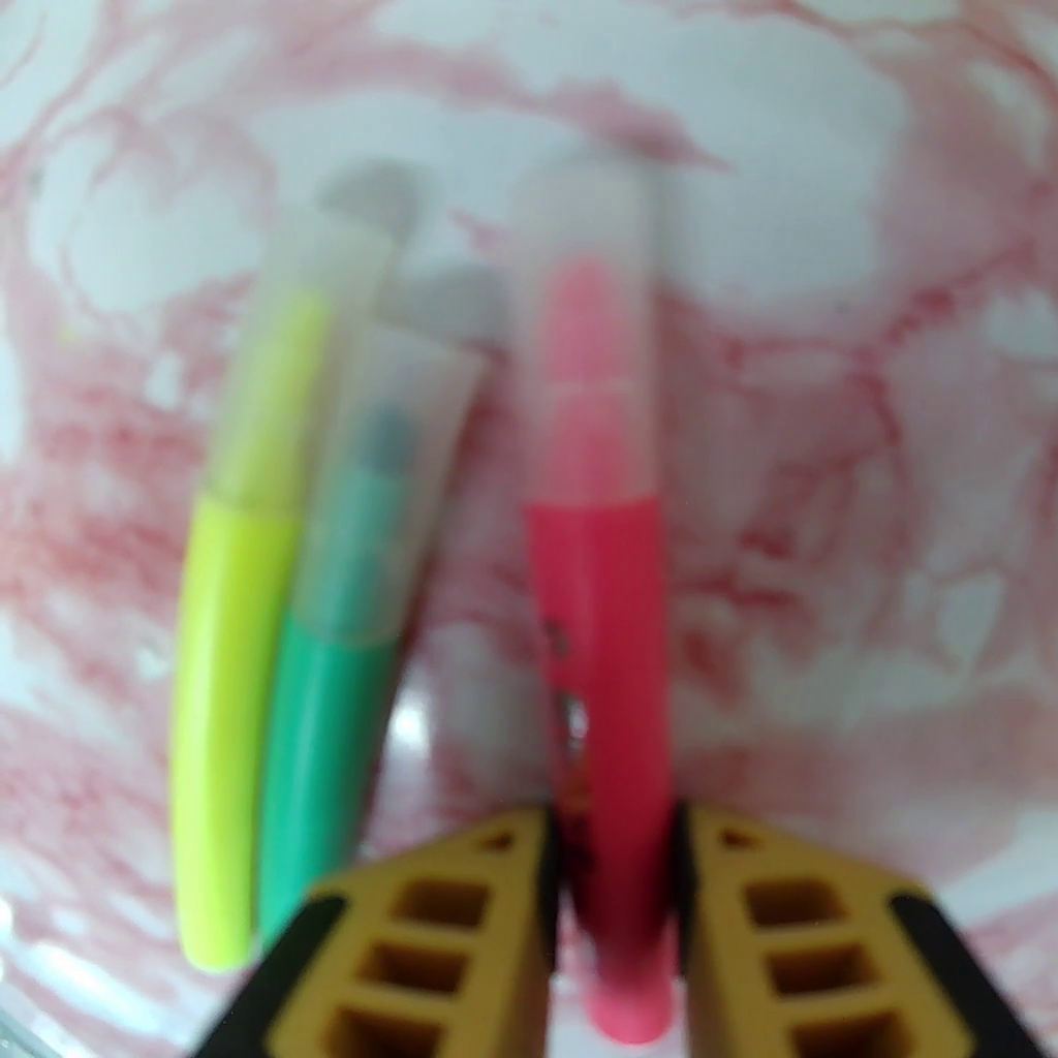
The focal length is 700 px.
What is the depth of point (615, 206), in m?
0.08
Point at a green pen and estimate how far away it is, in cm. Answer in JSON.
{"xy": [406, 391], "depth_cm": 7.6}
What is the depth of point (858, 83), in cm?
7.5
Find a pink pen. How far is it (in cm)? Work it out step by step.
Pixel: (581, 218)
Edges: (538, 606), (665, 600)
Size in the image = sqrt((665 - 538)^2 + (606 - 600)^2) = 127 px
True size ≈ 1.4 cm
Distance from the camera = focal length * true size / size in the image = 700 * 1.4 / 127 = 7.7 cm
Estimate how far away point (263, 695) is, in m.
0.08
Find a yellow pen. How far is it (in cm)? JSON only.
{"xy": [323, 273], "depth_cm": 7.7}
